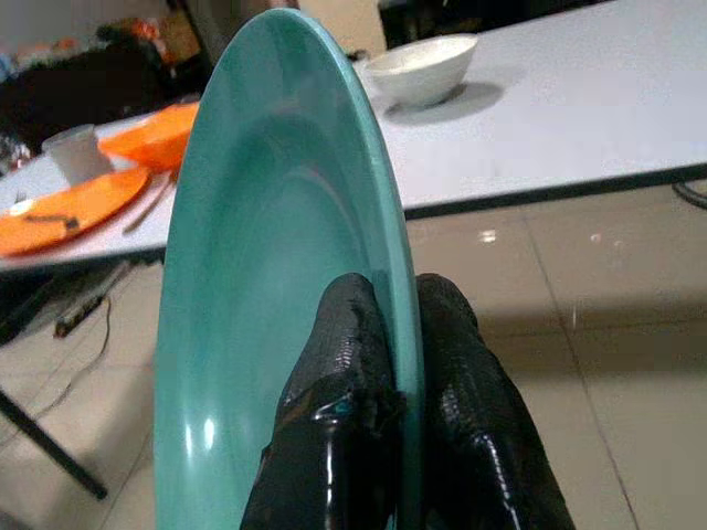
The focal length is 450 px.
From this vantage point, how far off is point column 125, row 473? [millimetres] A rough figure will do. Spell it out.

one thousand seventy-six millimetres

From the camera, how far is the teal plate seen at column 277, row 287? [millimetres] A rough figure will do. Spell it out.

one hundred sixty-one millimetres

Is the distance from the camera to point column 315, row 266 smaller than the distance from the camera to point column 294, row 381?

no

